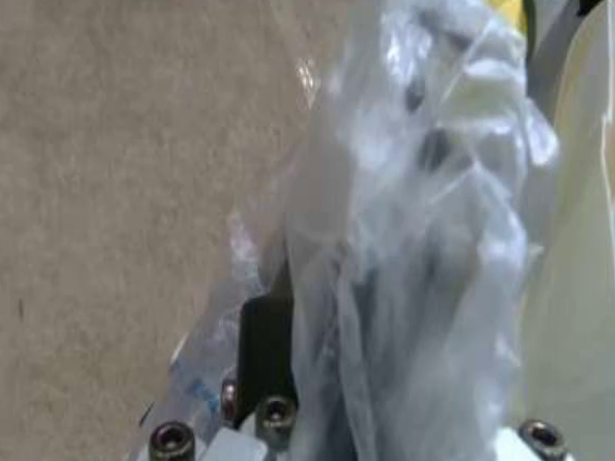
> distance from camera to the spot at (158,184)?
23 inches
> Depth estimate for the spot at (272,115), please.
28 inches
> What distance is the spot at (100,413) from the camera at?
18 inches
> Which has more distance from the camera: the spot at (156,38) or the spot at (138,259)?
The spot at (156,38)
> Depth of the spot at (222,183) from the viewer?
25 inches
